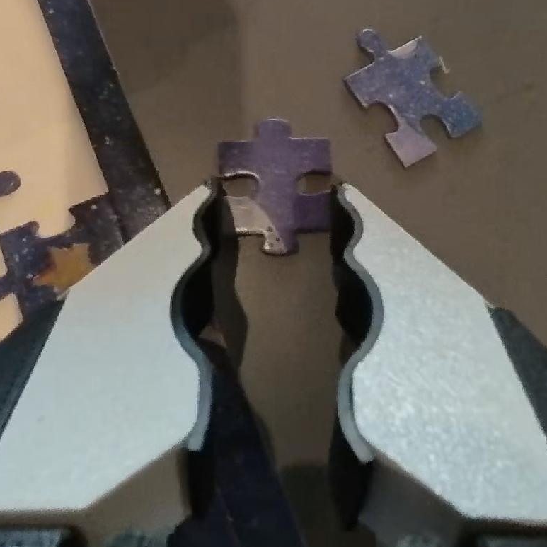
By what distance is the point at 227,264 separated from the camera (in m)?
0.151

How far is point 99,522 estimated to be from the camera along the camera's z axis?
0.214 ft

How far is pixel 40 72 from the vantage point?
160 mm

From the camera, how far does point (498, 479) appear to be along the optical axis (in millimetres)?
69

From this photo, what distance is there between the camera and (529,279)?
151mm

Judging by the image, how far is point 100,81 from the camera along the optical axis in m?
0.160

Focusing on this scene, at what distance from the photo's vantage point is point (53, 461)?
0.070 m

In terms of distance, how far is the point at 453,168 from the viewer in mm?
157

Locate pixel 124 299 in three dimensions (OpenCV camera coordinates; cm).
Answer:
(-2.5, 0.4, 9.5)

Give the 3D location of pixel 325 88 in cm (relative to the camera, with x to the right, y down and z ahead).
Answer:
(1.5, -5.4, 16.1)

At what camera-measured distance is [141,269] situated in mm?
101
